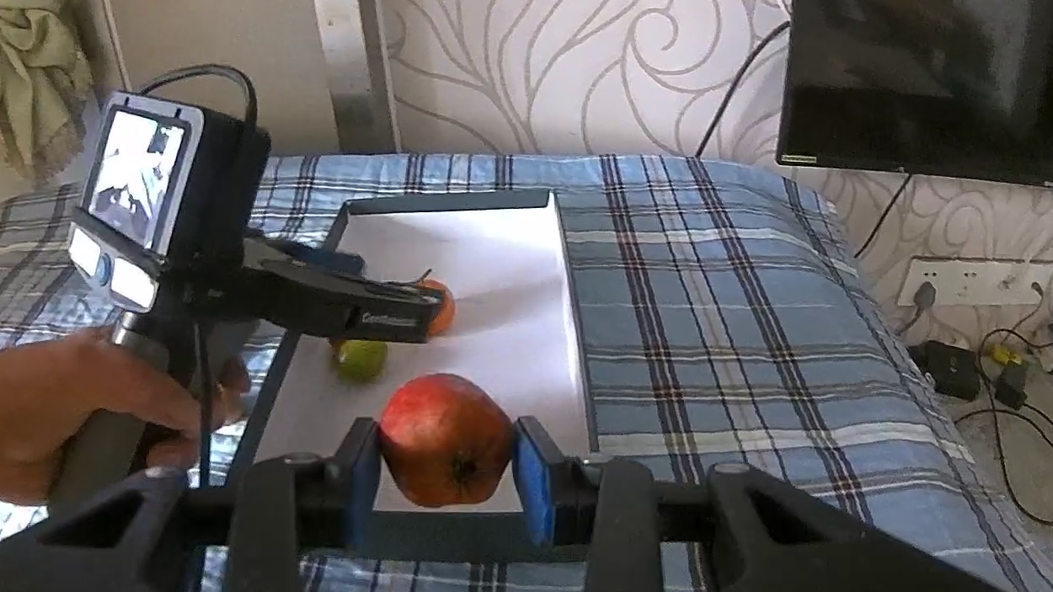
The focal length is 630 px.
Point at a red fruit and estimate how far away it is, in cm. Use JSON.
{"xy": [448, 436], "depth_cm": 13.2}
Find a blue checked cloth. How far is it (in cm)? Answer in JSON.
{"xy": [734, 329], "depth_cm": 38.9}
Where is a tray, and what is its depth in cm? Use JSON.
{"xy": [495, 246], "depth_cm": 48.7}
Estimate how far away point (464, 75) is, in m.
0.708
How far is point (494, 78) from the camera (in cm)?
70.4
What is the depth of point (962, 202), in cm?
65.7
